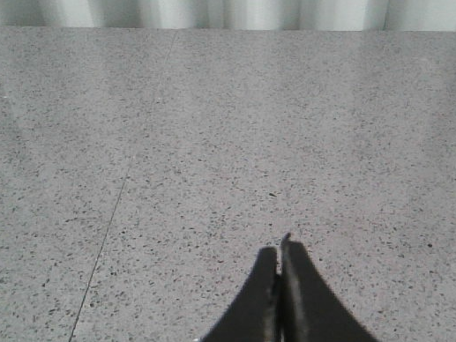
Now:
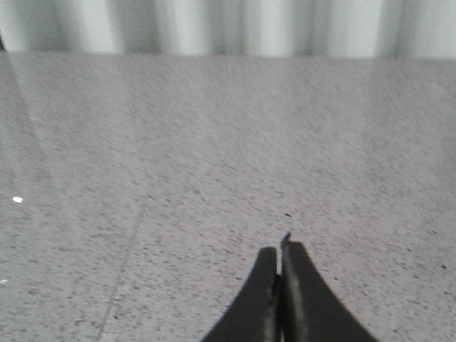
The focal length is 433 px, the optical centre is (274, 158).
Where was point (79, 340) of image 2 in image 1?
[53, 330]
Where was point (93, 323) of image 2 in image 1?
[67, 311]
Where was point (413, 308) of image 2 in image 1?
[398, 288]
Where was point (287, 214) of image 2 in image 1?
[272, 194]
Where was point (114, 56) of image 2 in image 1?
[91, 30]
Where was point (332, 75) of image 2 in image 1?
[319, 49]
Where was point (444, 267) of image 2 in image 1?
[430, 245]
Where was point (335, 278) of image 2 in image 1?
[320, 258]
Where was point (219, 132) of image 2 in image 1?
[201, 110]
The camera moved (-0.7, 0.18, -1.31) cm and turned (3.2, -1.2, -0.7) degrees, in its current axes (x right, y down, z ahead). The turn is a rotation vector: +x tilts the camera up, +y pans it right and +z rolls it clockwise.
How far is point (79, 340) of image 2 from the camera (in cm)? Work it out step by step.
In image 1: (53, 330)
Lens distortion: small
Without the rotation = (53, 330) rotated by (-3.2, 1.2, 0.7) degrees = (57, 354)
Parallax in x = 57 - 79 = -22 px
Pixels from centre = 57 - 274 = -217 px
Depth = (focal length * move right - pixels from centre * move ahead) / parallax = (433 * (-0.7) - (-217) * (-1.31)) / (-22) = (-303.1 - 284.27) / (-22) = -587.37 / (-22) = 26.7 cm
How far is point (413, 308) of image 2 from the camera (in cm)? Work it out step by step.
In image 1: (398, 288)
Lens distortion: small
Without the rotation = (398, 288) rotated by (-3.2, 1.2, 0.7) degrees = (409, 317)
Parallax in y = 317 - 308 = 9 px, too small to triangulate
Depth by eye ≈ 29.7 cm
